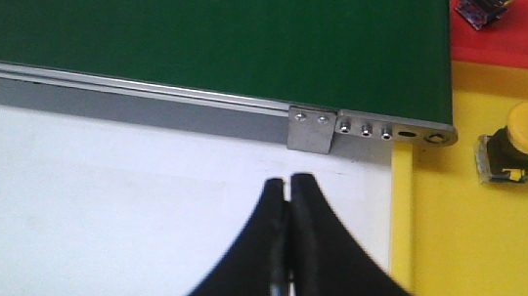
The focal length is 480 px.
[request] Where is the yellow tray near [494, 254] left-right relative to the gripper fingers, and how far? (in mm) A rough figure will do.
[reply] 144 right
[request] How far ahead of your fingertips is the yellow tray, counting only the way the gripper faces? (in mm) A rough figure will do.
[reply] 174
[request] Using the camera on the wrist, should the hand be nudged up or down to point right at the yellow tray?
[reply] down
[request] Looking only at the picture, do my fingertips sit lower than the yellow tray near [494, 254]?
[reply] no
